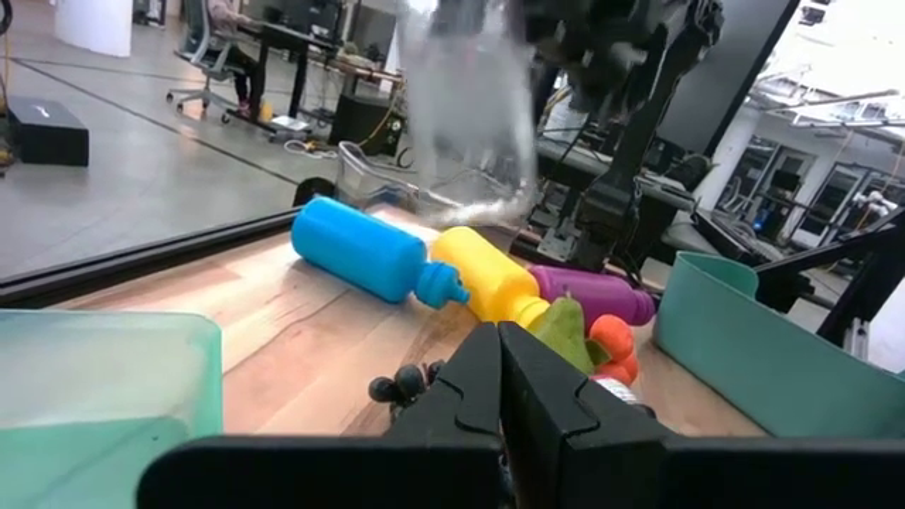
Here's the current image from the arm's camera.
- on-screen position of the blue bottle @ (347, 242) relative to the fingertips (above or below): above
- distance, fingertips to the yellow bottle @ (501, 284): 14.1 in
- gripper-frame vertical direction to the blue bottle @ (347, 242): down
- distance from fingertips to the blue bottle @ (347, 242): 15.1 in
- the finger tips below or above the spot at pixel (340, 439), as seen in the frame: above
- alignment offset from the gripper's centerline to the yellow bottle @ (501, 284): 1.3 in to the right; 5.1 in down
